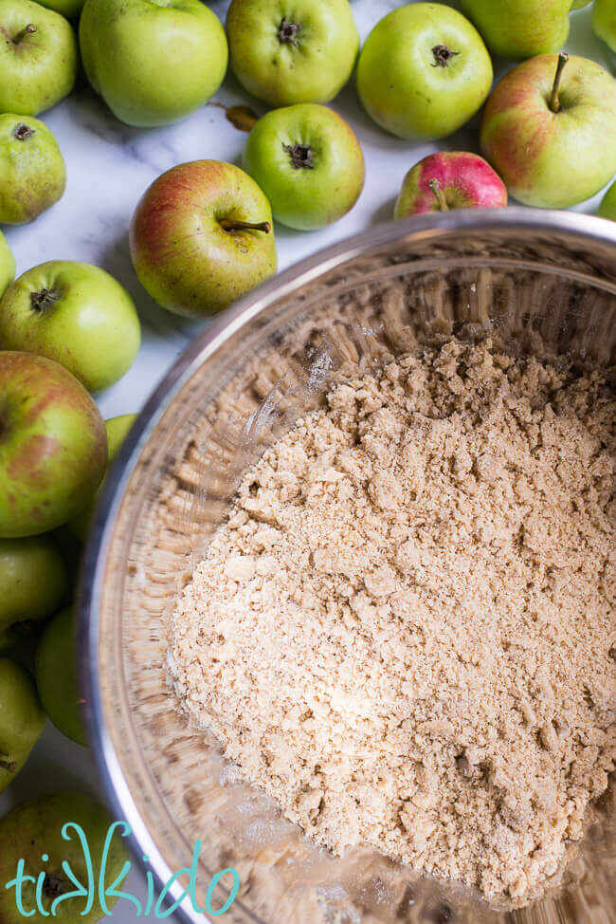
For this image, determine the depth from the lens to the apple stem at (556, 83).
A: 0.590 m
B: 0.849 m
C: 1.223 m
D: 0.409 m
D
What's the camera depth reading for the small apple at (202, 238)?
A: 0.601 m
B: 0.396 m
B
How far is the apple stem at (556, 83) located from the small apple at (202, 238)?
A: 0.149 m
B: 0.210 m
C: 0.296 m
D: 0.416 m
A
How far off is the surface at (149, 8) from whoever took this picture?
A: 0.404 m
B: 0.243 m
A
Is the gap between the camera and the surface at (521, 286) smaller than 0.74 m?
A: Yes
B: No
A
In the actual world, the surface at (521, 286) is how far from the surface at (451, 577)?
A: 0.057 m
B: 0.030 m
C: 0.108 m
C
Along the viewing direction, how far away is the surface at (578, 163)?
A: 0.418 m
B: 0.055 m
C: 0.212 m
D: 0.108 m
A
